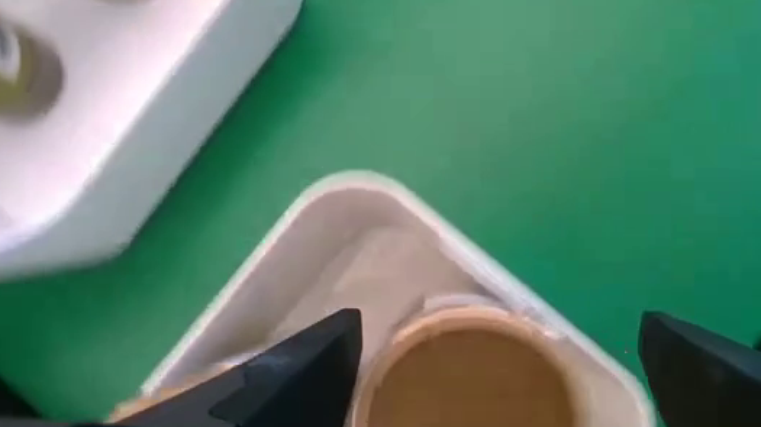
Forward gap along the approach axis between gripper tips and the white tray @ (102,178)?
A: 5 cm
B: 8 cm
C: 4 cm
B: 8 cm
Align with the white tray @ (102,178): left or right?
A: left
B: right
A: left
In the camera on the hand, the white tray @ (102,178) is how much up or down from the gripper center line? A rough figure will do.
Up: 2 cm.
